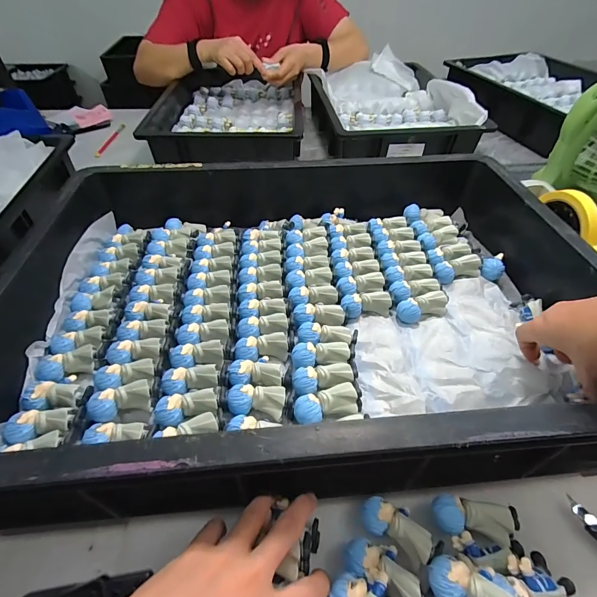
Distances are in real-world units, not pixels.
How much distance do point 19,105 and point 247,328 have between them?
2.626 feet

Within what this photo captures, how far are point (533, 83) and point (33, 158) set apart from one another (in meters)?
1.207

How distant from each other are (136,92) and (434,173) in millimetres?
1741

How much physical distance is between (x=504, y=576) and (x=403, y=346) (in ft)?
0.640

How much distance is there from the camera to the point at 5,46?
3.968 ft

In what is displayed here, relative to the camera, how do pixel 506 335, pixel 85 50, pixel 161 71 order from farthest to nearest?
pixel 85 50, pixel 161 71, pixel 506 335

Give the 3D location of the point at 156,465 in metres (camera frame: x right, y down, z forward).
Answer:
(-0.084, 0.098, 0.198)

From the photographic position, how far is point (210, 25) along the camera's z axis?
85.9cm

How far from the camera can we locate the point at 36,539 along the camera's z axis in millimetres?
279

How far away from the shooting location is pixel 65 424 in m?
0.279

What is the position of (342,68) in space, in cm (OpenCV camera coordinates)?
(11.9, -61.6, 89.8)

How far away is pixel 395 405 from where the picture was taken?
319mm

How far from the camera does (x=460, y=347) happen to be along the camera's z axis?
0.367 metres

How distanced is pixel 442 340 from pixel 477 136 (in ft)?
1.652

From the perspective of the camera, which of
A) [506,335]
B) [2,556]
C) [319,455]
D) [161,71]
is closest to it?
[319,455]

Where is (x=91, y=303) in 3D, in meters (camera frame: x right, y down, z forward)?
(-0.240, 0.006, 0.388)

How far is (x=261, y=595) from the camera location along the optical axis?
0.617 ft

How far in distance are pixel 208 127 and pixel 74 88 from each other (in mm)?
1741

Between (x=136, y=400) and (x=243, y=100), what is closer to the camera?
(x=136, y=400)

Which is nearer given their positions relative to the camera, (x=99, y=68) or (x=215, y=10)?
(x=215, y=10)

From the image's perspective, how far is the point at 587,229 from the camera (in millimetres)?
395

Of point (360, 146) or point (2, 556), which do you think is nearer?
point (2, 556)

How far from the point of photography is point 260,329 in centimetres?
36.6
